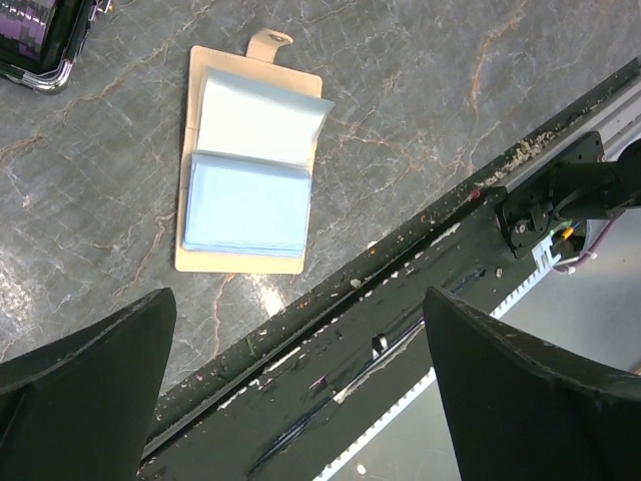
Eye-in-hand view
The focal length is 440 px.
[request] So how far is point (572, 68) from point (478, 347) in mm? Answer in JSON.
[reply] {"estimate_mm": 541}
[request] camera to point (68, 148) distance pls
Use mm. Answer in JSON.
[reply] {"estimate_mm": 266}
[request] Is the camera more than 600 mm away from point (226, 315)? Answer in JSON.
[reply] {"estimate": false}
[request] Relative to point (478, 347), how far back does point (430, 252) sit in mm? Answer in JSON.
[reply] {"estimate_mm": 325}
